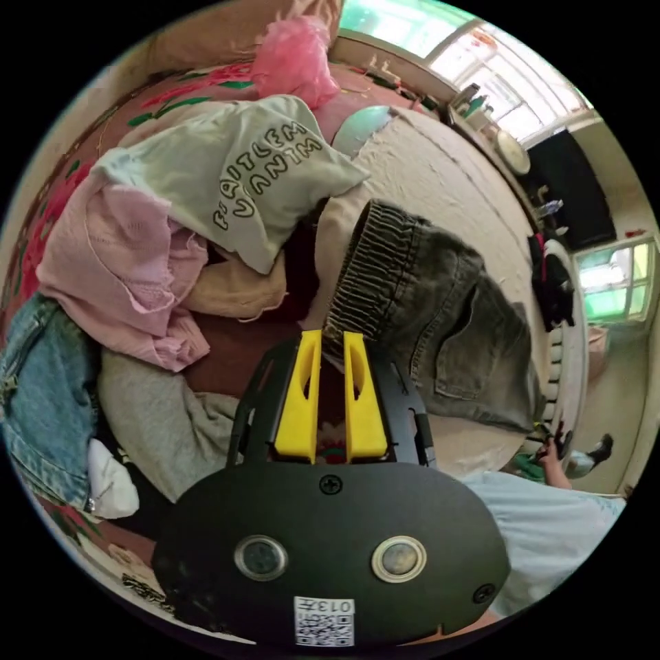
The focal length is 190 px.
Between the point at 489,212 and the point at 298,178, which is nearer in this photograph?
the point at 298,178

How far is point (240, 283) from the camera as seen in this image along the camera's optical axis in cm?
33.1

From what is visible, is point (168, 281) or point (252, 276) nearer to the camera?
point (168, 281)

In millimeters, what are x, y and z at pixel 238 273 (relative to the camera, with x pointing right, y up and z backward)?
(-180, 115, -331)

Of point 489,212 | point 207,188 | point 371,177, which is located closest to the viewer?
point 207,188

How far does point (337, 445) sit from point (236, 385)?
26.4 cm

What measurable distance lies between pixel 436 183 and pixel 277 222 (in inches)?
19.76

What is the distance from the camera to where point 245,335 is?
0.362 m

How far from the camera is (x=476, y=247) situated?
472 mm

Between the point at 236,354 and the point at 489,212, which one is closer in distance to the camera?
the point at 236,354

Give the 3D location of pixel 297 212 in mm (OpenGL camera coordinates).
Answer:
(-68, 226, -315)

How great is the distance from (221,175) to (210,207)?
0.061 meters

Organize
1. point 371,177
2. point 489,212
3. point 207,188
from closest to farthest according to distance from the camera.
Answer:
1. point 207,188
2. point 371,177
3. point 489,212

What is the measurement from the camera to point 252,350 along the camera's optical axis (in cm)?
36.6

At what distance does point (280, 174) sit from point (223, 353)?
0.346 m

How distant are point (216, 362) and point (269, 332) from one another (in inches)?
4.97

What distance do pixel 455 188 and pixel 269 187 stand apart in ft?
2.019

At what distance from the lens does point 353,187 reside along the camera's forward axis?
330 millimetres

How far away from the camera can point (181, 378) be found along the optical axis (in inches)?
11.67

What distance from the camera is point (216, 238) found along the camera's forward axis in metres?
0.290

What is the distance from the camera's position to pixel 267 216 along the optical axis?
0.304 m

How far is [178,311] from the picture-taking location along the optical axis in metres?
0.300

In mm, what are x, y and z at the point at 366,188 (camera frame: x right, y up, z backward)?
(69, 314, -342)
